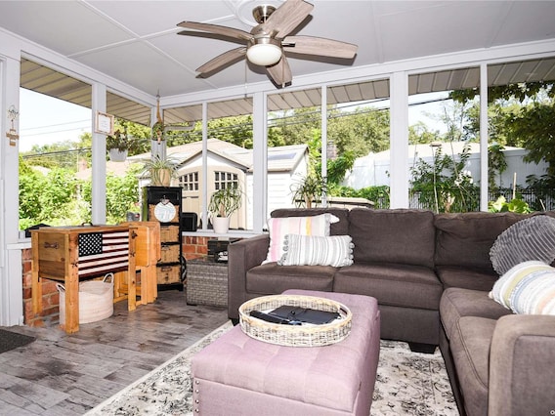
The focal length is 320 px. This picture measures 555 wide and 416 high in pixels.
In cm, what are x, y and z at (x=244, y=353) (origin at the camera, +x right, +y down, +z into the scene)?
(-12, 55, 121)

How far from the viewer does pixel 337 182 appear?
3.90m

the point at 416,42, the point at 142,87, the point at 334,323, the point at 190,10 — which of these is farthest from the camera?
the point at 142,87

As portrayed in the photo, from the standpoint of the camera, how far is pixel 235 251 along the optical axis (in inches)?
105

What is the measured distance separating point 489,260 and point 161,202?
10.7 ft

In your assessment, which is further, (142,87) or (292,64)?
(142,87)

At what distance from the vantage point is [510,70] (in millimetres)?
3358

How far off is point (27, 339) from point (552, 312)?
324 cm

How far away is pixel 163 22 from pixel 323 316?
8.92ft

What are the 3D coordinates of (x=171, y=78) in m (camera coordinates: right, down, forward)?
(-1.31, -1.60, 3.94)

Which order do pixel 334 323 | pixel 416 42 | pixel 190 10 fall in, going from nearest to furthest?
1. pixel 334 323
2. pixel 190 10
3. pixel 416 42

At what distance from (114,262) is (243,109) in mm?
2650

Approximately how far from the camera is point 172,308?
3209 mm

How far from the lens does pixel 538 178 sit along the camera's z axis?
3232mm

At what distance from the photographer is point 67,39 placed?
2.96 m

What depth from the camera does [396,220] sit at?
9.47 ft

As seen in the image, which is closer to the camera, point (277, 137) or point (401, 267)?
point (401, 267)

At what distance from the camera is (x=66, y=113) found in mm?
3451

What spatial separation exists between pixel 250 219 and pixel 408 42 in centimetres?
264

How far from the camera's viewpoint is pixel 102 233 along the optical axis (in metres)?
2.90

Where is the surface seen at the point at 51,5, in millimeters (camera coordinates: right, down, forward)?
(-1750, -1568, 2452)

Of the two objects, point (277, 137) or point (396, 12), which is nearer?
point (396, 12)

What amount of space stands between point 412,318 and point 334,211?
4.03ft
